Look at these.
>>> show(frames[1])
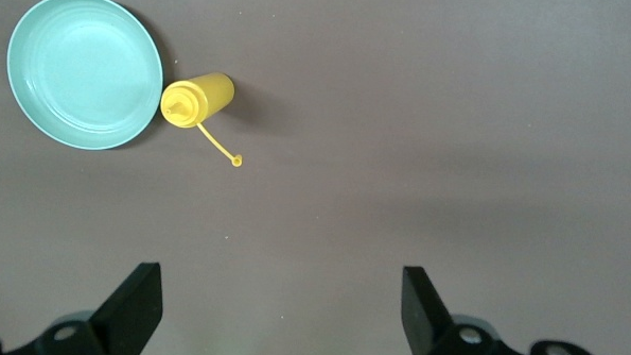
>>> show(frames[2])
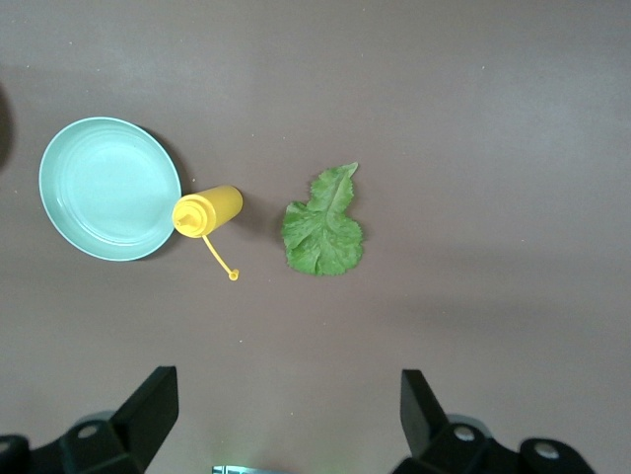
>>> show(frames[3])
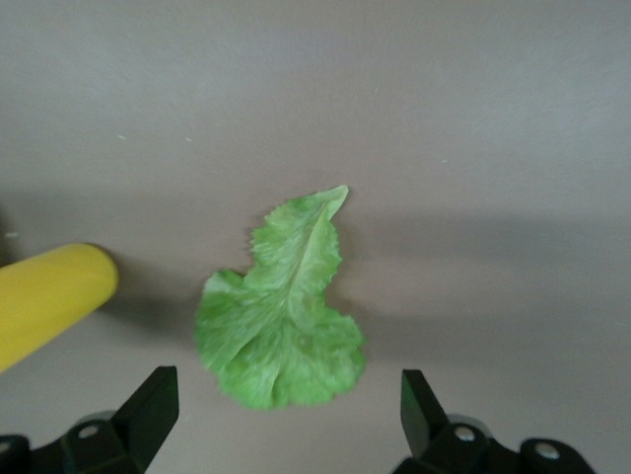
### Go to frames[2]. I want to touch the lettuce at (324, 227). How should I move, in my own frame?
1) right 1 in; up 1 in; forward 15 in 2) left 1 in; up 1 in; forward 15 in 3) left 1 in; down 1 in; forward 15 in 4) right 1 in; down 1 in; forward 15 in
1)

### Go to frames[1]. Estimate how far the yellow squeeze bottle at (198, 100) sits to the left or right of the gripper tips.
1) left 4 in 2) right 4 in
1)

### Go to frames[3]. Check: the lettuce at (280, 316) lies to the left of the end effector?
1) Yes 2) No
1)

